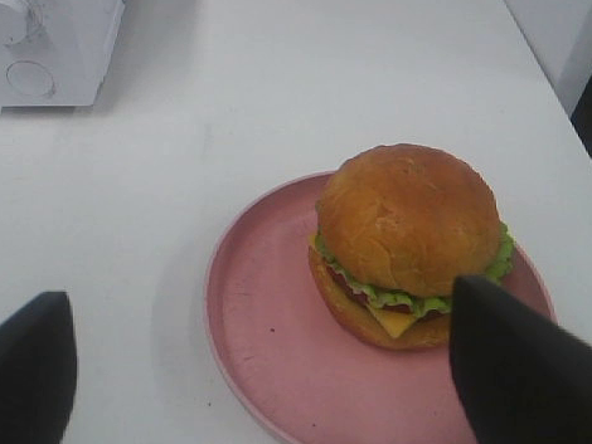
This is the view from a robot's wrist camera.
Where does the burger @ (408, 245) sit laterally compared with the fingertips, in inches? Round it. 3 in to the right.
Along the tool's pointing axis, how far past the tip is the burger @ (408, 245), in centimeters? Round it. 20 cm.
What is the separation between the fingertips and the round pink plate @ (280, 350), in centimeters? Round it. 28 cm.
